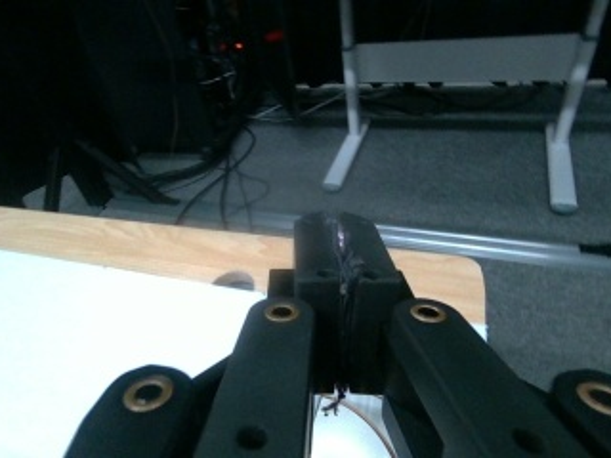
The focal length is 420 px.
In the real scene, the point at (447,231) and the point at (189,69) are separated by 1.05 m, point to point.
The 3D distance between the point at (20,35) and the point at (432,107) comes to 1.60 m.
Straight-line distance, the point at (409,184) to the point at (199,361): 1.27 m.
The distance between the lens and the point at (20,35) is 1.25 m.
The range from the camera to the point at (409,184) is 1.51 m.
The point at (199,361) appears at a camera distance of 0.36 m.
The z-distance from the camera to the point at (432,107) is 1.89 m.
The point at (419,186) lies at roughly 1.49 m from the camera.
